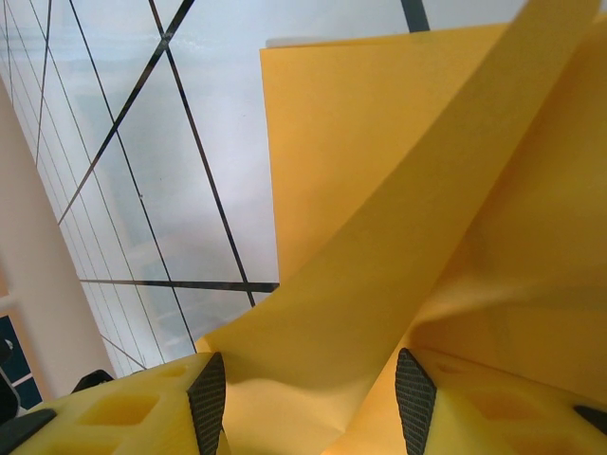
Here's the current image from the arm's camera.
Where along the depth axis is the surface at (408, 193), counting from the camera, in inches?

Around 2.9 in.

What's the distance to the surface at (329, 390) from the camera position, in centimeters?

It's roughly 9.9 cm from the lens.

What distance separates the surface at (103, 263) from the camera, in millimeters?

Roughly 398 mm from the viewpoint.

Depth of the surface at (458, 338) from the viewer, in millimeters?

I'd say 81 mm.

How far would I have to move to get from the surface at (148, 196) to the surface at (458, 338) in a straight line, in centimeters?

I'd say 18.5 cm.

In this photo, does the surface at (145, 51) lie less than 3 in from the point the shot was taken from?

no

